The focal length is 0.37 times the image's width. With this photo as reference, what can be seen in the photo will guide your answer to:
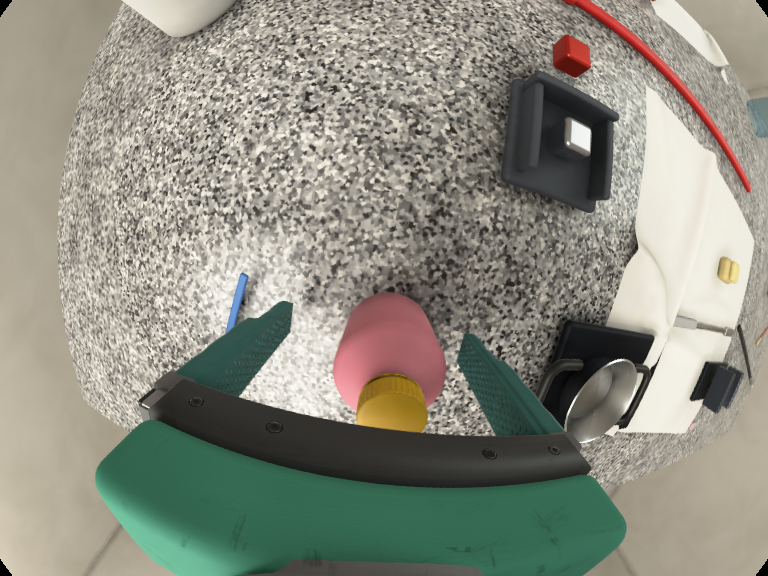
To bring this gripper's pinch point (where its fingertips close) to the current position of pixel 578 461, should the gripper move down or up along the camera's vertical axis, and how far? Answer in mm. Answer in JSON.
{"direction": "down", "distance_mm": 20}

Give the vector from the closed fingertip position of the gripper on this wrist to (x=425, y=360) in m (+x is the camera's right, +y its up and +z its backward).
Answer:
(0.028, -0.006, 0.056)

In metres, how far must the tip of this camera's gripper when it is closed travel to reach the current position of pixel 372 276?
0.05

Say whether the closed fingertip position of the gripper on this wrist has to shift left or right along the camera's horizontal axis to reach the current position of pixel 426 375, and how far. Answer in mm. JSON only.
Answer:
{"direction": "right", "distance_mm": 28}

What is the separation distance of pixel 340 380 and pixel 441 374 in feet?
0.19

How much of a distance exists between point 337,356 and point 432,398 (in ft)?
0.20

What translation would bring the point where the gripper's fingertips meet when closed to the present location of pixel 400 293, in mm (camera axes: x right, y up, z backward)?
(19, 29, -27)

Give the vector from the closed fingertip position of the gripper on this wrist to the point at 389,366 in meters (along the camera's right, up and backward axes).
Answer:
(0.008, -0.007, 0.064)

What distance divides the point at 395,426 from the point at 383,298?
0.10 meters

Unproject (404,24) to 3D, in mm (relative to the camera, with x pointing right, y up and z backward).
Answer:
(19, 241, -179)

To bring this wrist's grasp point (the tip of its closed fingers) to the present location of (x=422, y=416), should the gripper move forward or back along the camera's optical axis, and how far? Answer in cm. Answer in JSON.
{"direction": "back", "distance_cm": 8.4}

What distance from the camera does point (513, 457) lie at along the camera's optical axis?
0.06m

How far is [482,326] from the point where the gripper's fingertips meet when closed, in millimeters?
98

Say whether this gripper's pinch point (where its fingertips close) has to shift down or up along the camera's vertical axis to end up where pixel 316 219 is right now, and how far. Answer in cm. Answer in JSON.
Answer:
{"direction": "up", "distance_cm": 8.9}

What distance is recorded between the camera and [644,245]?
0.22 metres

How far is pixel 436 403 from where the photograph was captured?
256 mm

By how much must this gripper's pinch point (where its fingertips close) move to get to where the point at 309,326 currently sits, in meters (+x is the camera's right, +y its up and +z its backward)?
(-0.060, 0.000, -0.033)

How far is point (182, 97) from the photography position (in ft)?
0.62

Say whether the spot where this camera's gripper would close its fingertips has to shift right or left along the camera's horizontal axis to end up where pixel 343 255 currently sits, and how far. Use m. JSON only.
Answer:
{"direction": "left", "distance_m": 0.028}

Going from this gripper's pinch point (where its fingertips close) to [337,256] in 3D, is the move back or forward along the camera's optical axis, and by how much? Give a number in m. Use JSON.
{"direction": "forward", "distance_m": 0.020}
